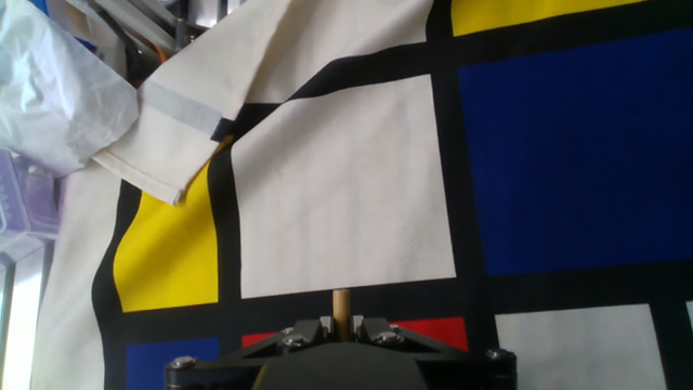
Depth estimate for the spot at pixel <142, 229>, please. Answer in inches. A rough figure will do. Reply in plain English. Answer: 15 inches or so.
For the log: distance between the spot at pixel <168, 155> and the spot at pixel <61, 299>? Answer in inches. A rough figure will do. Reply in plain English. Answer: They're about 6 inches apart.
Where in the image can you see a white plastic bag? Answer: <54, 88>
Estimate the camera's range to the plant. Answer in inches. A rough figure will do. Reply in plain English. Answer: There isn't a plant in this view.
